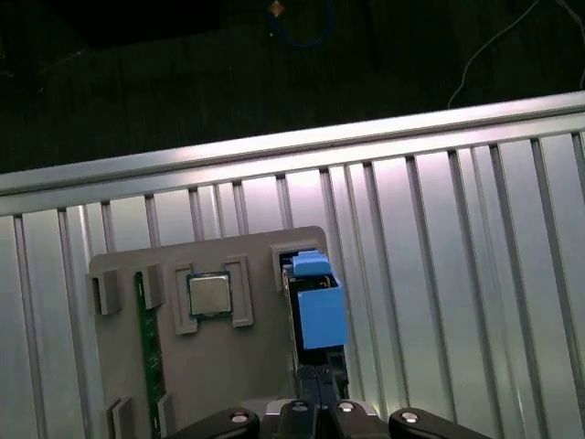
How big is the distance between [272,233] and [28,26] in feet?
4.41

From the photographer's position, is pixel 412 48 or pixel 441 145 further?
pixel 412 48

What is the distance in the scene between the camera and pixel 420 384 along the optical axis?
0.32m

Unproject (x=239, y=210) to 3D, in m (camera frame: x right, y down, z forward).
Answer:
(-0.047, -0.011, 0.325)

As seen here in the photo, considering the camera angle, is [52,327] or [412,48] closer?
[52,327]

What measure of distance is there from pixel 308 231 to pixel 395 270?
8.5cm

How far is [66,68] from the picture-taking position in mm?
1149

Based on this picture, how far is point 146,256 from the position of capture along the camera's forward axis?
0.31 m

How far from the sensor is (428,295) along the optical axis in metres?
0.32

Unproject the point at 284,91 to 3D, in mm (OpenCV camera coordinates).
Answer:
(-25, -421, 1148)

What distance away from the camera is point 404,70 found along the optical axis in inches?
45.76

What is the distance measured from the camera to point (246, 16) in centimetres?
115.8

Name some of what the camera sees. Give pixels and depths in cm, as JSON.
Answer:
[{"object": "disk", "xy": [315, 306], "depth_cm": 16.4}, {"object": "processor chip", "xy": [208, 294], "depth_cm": 29.9}, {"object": "green memory stick", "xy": [142, 320], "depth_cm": 28.5}]

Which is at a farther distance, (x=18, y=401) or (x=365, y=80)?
(x=365, y=80)

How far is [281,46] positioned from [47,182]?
3.309 feet

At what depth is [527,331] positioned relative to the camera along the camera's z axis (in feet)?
1.06

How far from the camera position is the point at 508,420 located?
31.8 centimetres

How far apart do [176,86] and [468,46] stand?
95.8 centimetres
